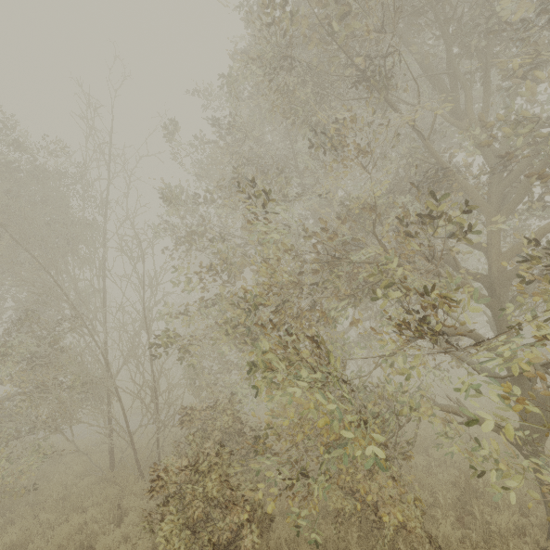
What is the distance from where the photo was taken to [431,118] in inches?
395

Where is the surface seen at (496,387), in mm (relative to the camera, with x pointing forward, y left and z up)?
(3260, -2390, -1209)

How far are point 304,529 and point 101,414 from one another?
238 inches

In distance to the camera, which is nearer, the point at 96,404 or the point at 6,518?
the point at 6,518

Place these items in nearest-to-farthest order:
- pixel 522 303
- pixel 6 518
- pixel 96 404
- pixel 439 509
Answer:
pixel 522 303 → pixel 439 509 → pixel 6 518 → pixel 96 404

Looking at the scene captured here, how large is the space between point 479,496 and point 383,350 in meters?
4.22

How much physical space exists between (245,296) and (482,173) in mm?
5849

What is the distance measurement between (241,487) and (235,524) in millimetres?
655

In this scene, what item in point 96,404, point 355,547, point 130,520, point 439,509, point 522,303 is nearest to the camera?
point 522,303

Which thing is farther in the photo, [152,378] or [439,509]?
[152,378]

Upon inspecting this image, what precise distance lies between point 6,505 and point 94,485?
2.14 meters

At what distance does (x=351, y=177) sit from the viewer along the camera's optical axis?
10.7m

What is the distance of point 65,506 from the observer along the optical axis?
8.07 meters

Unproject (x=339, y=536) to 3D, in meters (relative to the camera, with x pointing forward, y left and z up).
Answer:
(6.05, -1.30, -5.25)

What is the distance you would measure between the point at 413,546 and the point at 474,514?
2.27 meters

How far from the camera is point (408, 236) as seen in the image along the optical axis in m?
4.85

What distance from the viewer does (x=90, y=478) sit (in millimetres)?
9362

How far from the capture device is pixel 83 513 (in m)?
7.87

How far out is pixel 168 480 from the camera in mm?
5576

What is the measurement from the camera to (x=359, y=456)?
14.3 feet

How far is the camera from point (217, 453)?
615cm

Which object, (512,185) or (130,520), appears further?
(130,520)

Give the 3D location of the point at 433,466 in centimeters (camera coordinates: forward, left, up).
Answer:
(884, -464, -562)
